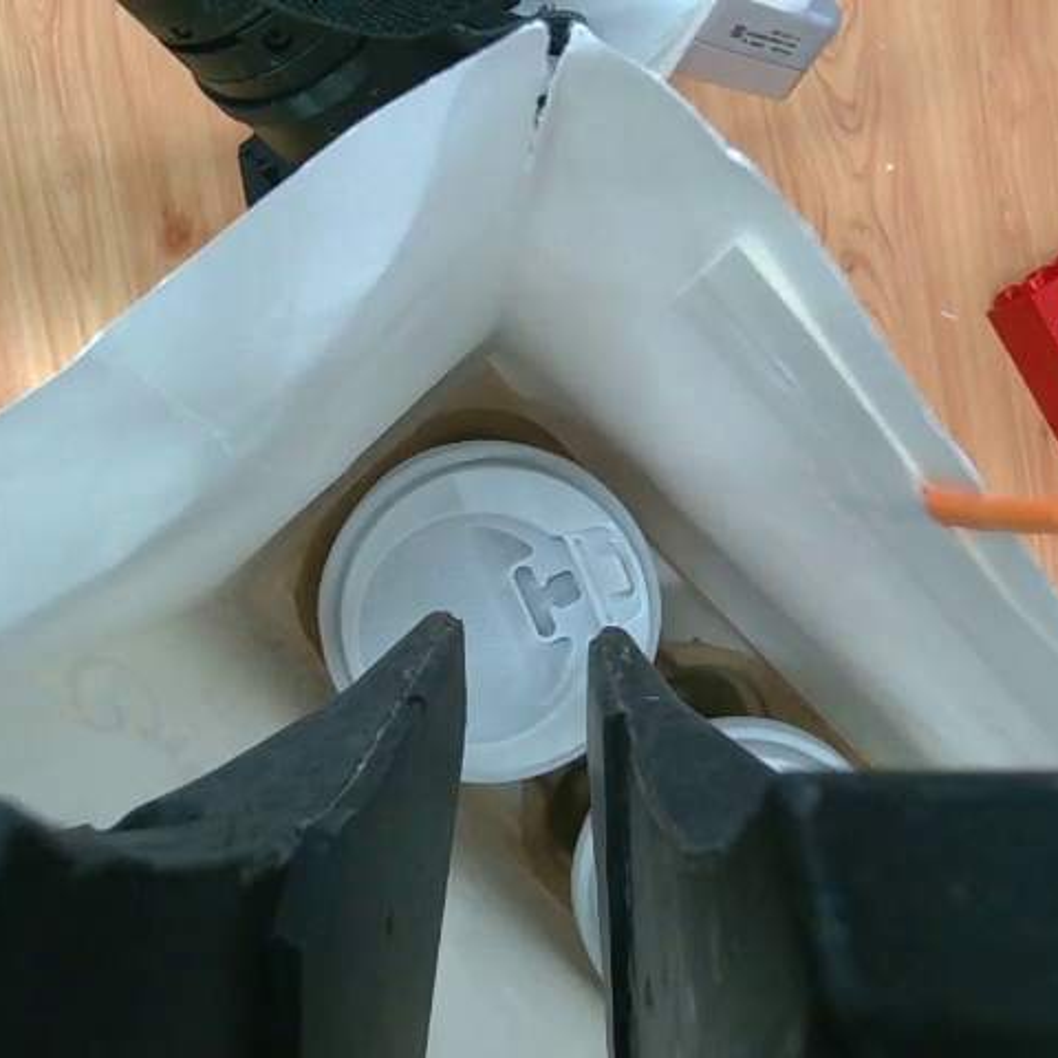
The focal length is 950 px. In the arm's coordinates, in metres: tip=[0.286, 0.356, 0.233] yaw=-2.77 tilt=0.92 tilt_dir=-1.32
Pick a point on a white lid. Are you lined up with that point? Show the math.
White lid: pixel (490, 538)
Going straight down, the gripper lands at: (481, 602)
Gap right in the image ≈ 0.002 m
Gap up in the image ≈ 0.017 m
Image right, in the arm's axes = (cos(yaw), sin(yaw)) = (cos(-2.77), sin(-2.77)) = (-0.932, -0.363)
Image up, in the arm's axes = (-sin(yaw), cos(yaw)) = (0.363, -0.932)
Move = gap right × image right + gap up × image up = 0.002 × (-0.932, -0.363) + 0.017 × (0.363, -0.932) = (0.004, -0.017) m
New position = tip + move = (0.286, 0.356) + (0.004, -0.017) = (0.290, 0.339) m
Length of the move = √(0.004² + (-0.017)²) = 0.017 m
Lined up (within 0.02 m)? 0.017 < 0.02, so yes
